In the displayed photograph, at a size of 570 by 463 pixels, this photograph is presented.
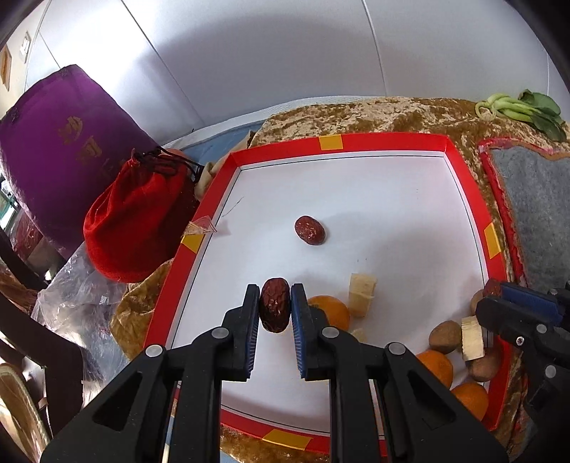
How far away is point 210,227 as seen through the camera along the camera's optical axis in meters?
0.211

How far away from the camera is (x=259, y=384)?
0.403 feet

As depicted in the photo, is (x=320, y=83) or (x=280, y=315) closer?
(x=280, y=315)

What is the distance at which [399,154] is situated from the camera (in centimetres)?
19.7

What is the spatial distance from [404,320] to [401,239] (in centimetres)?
6.2

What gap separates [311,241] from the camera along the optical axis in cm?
16.6

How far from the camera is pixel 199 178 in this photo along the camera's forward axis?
0.833ft

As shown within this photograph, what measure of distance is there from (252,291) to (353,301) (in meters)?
0.060

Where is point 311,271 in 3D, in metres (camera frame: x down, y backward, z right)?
(0.029, -0.160, 0.028)

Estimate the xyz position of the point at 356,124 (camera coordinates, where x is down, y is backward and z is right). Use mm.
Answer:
(-141, -244, 106)

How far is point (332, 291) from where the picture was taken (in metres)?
0.146

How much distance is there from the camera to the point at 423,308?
0.114m

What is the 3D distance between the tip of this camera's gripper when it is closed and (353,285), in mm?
48

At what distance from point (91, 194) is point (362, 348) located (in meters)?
0.370

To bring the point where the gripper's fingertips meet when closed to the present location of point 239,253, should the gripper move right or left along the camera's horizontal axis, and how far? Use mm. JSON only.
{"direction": "left", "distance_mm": 31}

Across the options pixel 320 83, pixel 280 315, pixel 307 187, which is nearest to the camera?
pixel 280 315

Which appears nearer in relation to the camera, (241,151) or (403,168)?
(403,168)

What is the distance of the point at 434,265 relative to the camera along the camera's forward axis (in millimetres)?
127

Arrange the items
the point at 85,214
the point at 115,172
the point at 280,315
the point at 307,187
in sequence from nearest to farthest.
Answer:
the point at 280,315
the point at 307,187
the point at 85,214
the point at 115,172

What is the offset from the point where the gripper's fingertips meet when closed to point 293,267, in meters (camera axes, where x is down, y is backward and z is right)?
(-0.009, -0.037, 0.015)

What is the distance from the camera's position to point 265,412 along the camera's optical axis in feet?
0.359

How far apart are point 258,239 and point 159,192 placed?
0.378 feet

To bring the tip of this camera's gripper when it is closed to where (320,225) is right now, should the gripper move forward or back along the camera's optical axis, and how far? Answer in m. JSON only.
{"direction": "forward", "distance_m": 0.037}

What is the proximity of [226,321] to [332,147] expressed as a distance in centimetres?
20.4

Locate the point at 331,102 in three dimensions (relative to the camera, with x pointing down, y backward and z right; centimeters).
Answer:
(-21.3, -30.2, 9.4)

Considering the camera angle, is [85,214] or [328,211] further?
[85,214]

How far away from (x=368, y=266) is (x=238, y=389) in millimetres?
128
